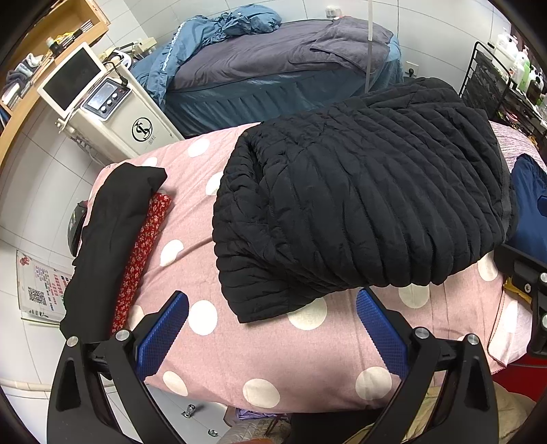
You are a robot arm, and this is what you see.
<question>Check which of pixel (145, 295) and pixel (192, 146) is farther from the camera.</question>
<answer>Pixel (192, 146).</answer>
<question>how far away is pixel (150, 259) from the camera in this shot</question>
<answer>47.6 cm.</answer>
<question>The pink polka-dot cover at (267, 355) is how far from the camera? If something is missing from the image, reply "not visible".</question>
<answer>34.1 cm.</answer>
